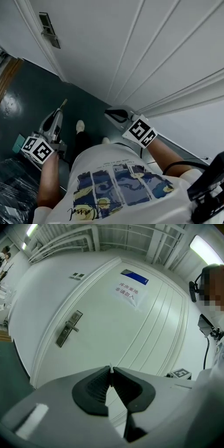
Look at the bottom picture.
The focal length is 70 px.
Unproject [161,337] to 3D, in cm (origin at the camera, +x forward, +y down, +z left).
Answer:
(44.6, 1.7, -38.3)

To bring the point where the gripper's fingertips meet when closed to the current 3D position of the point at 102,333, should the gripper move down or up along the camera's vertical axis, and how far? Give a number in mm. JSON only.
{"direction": "up", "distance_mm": 69}

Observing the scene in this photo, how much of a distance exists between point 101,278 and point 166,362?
0.974 m

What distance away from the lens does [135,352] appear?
17.50 inches

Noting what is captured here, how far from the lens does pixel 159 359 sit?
42.9 centimetres

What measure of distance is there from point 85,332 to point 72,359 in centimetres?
24.0

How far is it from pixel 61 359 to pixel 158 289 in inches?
43.74

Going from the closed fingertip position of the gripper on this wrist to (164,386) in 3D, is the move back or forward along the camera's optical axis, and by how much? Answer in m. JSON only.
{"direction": "back", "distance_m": 0.067}

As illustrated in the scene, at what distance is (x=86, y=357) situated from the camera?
1.502ft

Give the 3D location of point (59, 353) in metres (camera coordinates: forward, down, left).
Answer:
(0.465, 0.153, 0.443)

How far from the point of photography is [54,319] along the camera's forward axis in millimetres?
469

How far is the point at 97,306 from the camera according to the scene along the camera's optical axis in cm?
49.8

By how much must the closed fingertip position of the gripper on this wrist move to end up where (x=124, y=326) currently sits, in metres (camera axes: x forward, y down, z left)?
(0.359, -0.123, -0.084)

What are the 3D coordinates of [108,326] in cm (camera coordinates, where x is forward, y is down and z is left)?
(47.6, -7.2, 2.4)

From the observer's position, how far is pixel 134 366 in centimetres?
43.3

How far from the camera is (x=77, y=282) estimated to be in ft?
1.727

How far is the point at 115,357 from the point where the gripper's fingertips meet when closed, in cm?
35.2

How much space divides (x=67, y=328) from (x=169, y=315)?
0.870 metres

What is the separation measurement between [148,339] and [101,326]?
0.362 metres

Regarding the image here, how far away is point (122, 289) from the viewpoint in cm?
50.6

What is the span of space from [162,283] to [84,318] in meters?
0.901

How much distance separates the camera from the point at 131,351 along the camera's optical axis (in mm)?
447
